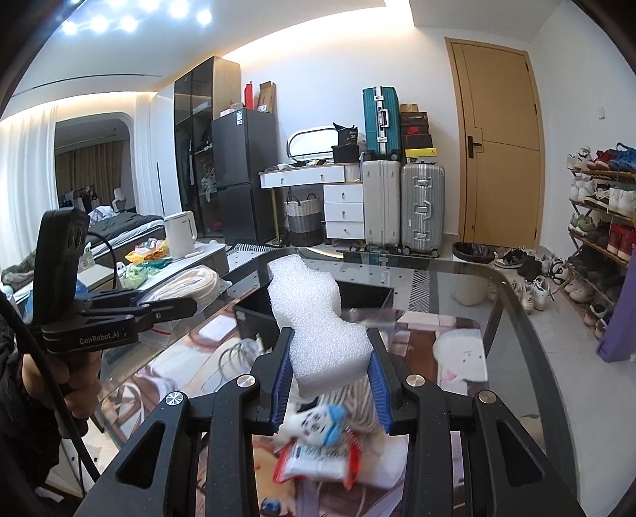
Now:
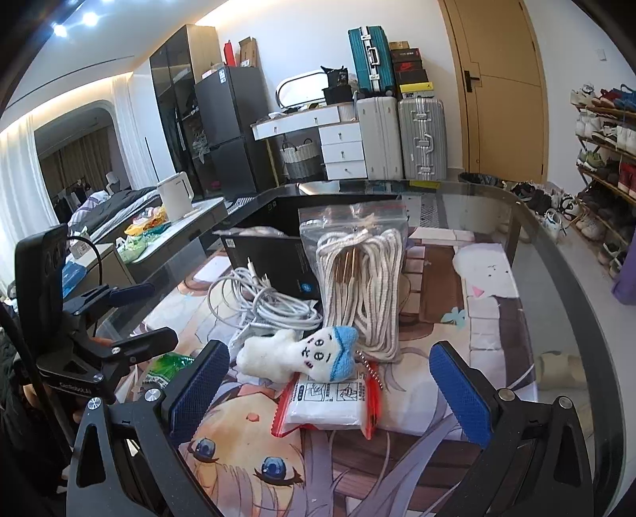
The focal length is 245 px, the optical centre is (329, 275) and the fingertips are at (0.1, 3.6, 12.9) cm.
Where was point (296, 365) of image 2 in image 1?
[296, 432]
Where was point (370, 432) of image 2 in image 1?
[350, 484]
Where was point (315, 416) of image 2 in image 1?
[309, 470]
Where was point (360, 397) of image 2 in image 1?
[344, 458]
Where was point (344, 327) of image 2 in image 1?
[336, 407]
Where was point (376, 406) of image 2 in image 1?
[356, 465]
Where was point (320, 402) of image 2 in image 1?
[314, 460]
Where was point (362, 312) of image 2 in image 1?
[351, 395]
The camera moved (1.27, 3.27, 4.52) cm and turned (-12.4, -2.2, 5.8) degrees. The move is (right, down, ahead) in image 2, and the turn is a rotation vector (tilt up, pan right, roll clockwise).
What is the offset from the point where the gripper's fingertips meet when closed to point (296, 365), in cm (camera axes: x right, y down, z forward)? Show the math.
In image 1: (296, 432)
Lens distortion: large, but it mostly cancels out here
Corrected for the turn = (296, 432) rotated by (12.4, 2.2, -5.8) degrees = (320, 367)
Disparity in x = 320 - 296 = 24 px
Pixels from centre = 320 - 329 = -9 px
Depth = (focal length * move right - pixels from centre * move ahead) / disparity = (245 * 1.27 - (-9) * 4.52) / 24 = (311.15 - (-40.68)) / 24 = 351.83 / 24 = 14.7 cm
Right of the camera ≈ -2.2 cm
Down from the camera ≈ 5.7 cm
From the fingertips = (right, down, depth) - fingertips = (-2.2, 5.7, 14.7) - (0.1, 3.6, 12.9) = (-2.3, 2.1, 1.8) cm
Would the fingertips close on that exact spot? no
